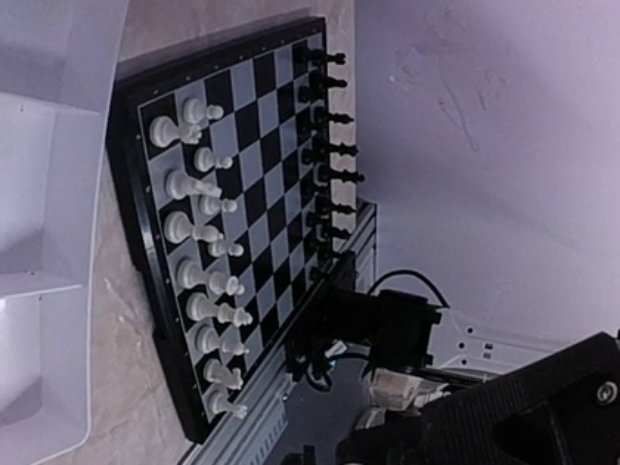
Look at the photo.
Q1. camera to point (476, 256) distance pls
A: 18 centimeters B: 29 centimeters C: 47 centimeters D: 77 centimeters
A1. D: 77 centimeters

Q2. Estimate depth: point (140, 430).
A: 58 centimeters B: 34 centimeters
A2. B: 34 centimeters

Q3. which is deeper point (501, 12) or point (177, 448)
A: point (177, 448) B: point (501, 12)
A3. B: point (501, 12)

Q4. Estimate how far point (177, 448) lies from point (476, 256) in the physical scene.
A: 100 centimeters B: 54 centimeters
A4. B: 54 centimeters

Q5. dist point (140, 430) to point (588, 78)?
A: 647 centimeters B: 296 centimeters C: 136 centimeters D: 62 centimeters
A5. D: 62 centimeters

Q6. Need depth of point (304, 228) from the camera.
A: 51 centimeters B: 35 centimeters
A6. A: 51 centimeters

Q7. Can you tell how far point (588, 78) is from the camera?
A: 57 centimeters B: 122 centimeters
A7. A: 57 centimeters

Q8. From where this photo was taken, how far away is point (585, 6)?
A: 53 centimeters B: 100 centimeters C: 187 centimeters
A8. A: 53 centimeters

